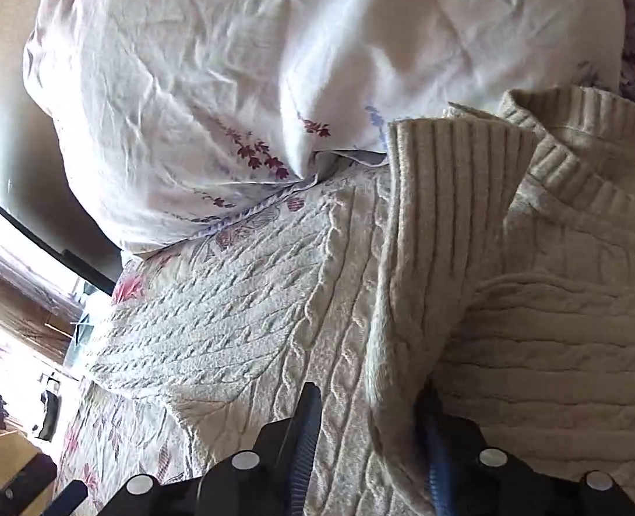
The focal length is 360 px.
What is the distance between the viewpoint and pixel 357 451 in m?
0.100

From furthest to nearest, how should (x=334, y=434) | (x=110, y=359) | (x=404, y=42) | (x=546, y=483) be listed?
(x=110, y=359) > (x=404, y=42) > (x=334, y=434) > (x=546, y=483)

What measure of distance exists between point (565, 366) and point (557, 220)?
0.193 ft

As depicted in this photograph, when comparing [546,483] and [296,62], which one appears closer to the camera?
[546,483]

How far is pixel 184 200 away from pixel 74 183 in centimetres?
16.1

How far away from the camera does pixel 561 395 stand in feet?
0.251

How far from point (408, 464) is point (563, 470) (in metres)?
0.044

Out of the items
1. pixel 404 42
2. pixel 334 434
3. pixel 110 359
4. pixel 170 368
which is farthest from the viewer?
pixel 110 359

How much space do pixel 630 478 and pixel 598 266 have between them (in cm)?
7.0

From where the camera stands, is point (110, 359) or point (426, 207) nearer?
point (426, 207)

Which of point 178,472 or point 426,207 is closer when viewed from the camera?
point 426,207

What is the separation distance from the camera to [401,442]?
8.6 centimetres

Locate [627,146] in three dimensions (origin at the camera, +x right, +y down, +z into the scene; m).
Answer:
(0.126, -0.053, 0.103)

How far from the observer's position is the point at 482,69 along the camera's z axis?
12.5cm

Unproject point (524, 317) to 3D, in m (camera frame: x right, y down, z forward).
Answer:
(0.065, 0.018, 0.098)

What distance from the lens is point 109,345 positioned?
31.0cm

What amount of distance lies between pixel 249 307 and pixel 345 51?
13.9 cm

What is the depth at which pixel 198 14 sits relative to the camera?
0.152 metres

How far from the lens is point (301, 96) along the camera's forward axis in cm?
17.3

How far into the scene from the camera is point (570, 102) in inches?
4.36

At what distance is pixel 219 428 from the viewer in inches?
5.69

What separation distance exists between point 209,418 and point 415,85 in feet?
0.596

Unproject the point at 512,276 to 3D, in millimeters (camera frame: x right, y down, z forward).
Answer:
(66, 5, 108)
